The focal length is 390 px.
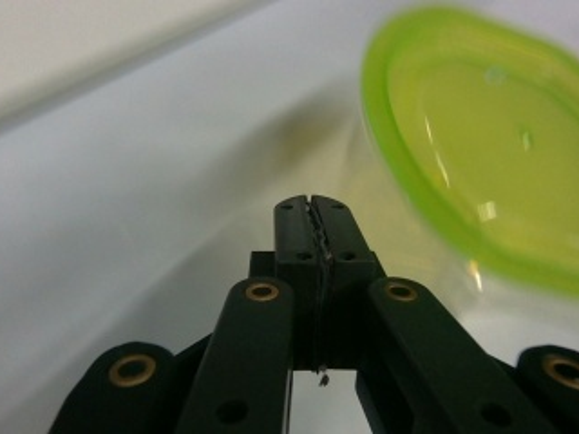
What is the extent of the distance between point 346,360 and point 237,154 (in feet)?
0.329

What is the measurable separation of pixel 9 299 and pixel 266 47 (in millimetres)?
154

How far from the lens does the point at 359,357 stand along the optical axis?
8.1cm

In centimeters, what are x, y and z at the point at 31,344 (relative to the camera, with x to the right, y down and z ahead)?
(-7.2, 3.6, 10.6)

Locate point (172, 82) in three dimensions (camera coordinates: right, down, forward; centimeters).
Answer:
(-5.0, -5.8, 16.7)

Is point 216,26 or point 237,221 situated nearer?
point 237,221

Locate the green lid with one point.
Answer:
(512, 154)

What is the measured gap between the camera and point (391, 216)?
0.167 meters

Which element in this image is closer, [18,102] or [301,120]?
[18,102]

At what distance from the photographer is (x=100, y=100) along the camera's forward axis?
152mm

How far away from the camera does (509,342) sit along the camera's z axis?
0.150m

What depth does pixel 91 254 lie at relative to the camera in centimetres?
12.3

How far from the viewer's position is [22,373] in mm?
102

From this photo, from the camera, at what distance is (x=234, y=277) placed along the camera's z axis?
13.3 cm

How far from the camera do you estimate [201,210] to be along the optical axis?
142 millimetres

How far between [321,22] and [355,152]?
0.090 metres

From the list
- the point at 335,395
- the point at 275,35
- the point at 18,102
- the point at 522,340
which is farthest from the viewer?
the point at 275,35
